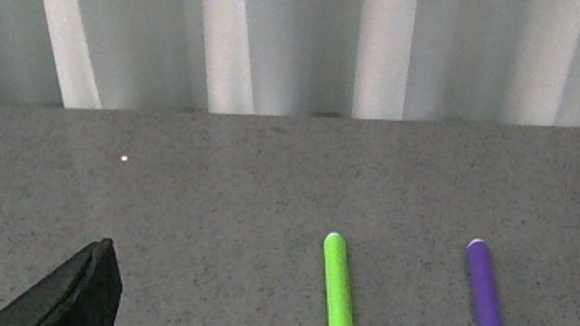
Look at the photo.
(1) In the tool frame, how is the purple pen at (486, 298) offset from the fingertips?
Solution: Right by 10.6 cm, down by 25.5 cm, forward by 25.5 cm.
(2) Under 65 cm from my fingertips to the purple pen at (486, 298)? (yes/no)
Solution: Yes.
